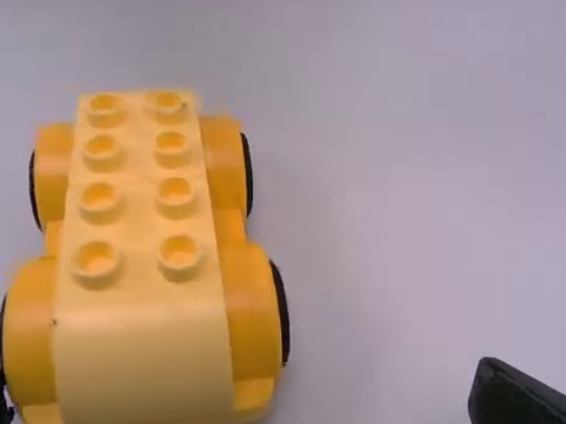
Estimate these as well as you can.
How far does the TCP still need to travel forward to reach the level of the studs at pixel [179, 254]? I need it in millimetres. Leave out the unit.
12
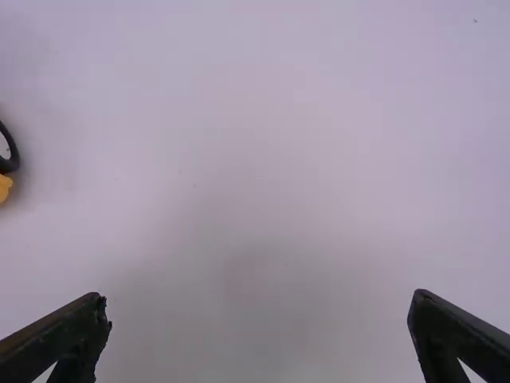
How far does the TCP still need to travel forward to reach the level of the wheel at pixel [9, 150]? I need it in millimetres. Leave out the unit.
52
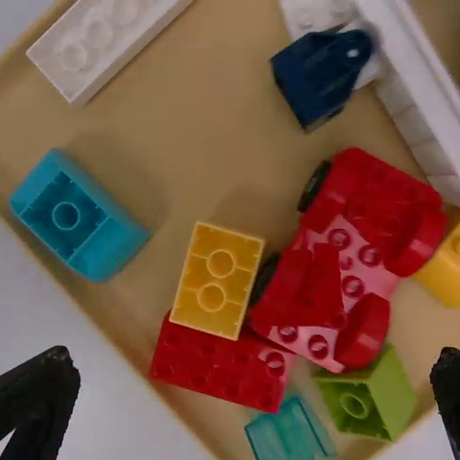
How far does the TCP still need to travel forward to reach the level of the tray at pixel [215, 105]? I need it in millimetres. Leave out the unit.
127
